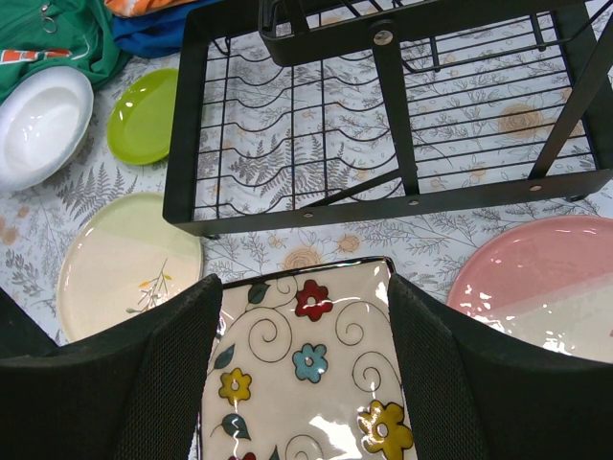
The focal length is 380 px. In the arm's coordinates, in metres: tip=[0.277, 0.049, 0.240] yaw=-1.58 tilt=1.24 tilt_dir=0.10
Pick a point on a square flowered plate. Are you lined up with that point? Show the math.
Square flowered plate: at (303, 385)
Where the gripper would land if lowered vertically: (376, 332)
Gap right in the image ≈ -0.072 m
Gap up in the image ≈ -0.047 m
Image right, in the arm's axes = (cos(yaw), sin(yaw)) = (cos(-1.58), sin(-1.58)) = (-0.009, -1.000)
Image up, in the arm's axes = (-sin(yaw), cos(yaw)) = (1.000, -0.009)
Move = gap right × image right + gap up × image up = -0.072 × (-0.009, -1.000) + (-0.047) × (1.000, -0.009) = (-0.046, 0.072) m
Goal = tip + move = (0.277, 0.049) + (-0.046, 0.072) = (0.231, 0.121) m
Distance to move = √((-0.046)² + 0.072²) = 0.085 m
Lined up (within 0.02 m)? 0.085 ≥ 0.02, so no
